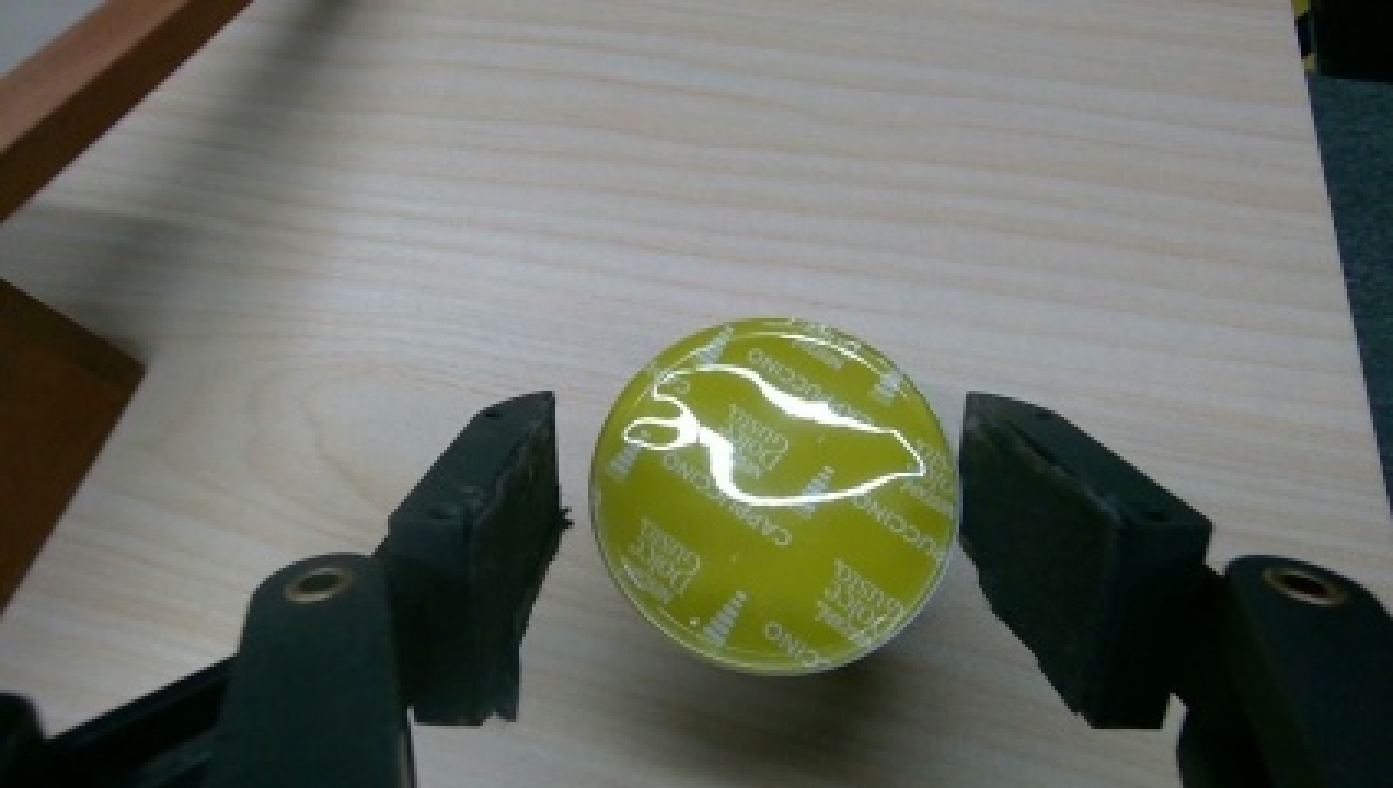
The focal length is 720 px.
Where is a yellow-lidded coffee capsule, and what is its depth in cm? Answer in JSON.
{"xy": [776, 467], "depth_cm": 8.5}
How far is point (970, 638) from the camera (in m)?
0.12
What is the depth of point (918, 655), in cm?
12.4
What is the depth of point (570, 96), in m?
0.19
